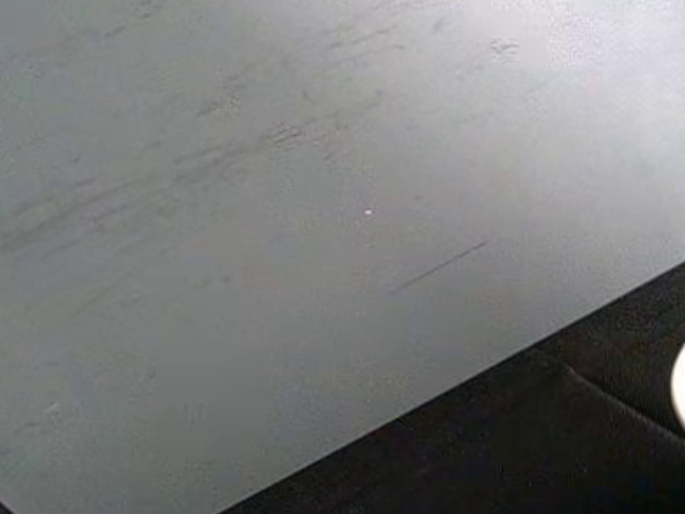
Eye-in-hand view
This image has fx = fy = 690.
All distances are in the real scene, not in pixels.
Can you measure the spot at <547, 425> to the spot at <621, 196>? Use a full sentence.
A string stretched from the spot at <547, 425> to the spot at <621, 196> would measure 50.2 cm.

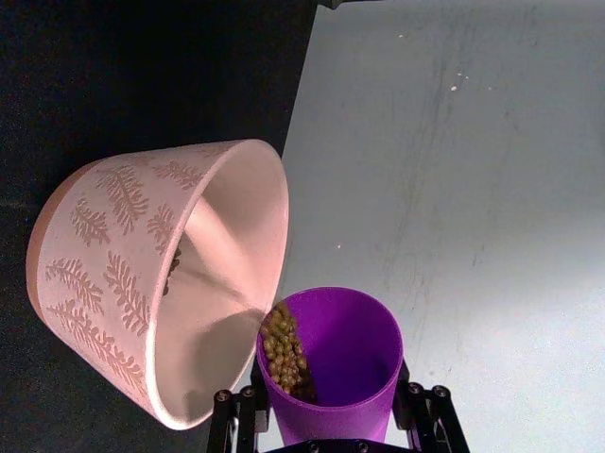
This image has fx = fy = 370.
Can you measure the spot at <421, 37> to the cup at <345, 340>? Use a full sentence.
A string stretched from the spot at <421, 37> to the cup at <345, 340> would measure 69.2 cm.

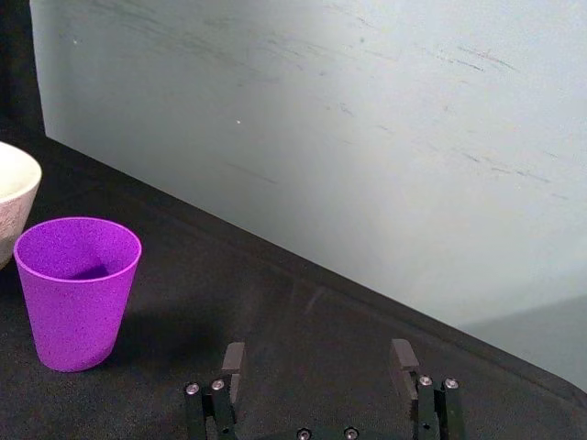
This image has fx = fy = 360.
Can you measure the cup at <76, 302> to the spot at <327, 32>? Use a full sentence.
A string stretched from the cup at <76, 302> to the spot at <327, 32> would measure 58.3 cm.

